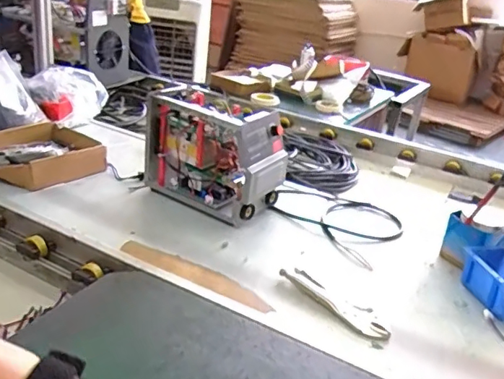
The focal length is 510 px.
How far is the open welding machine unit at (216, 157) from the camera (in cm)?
116.2
